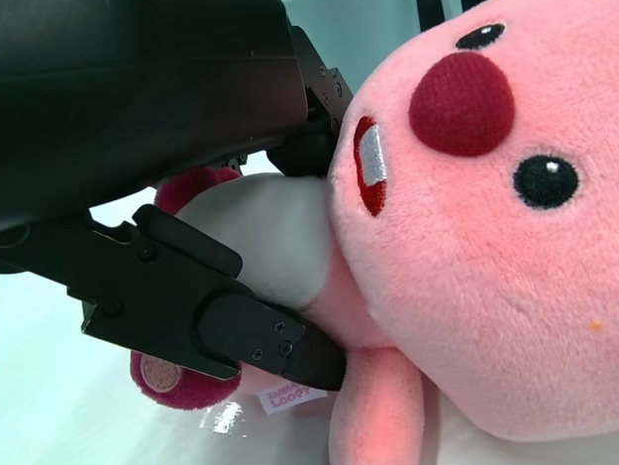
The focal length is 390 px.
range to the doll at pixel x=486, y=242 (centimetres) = 6.8
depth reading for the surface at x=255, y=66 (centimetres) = 7.5
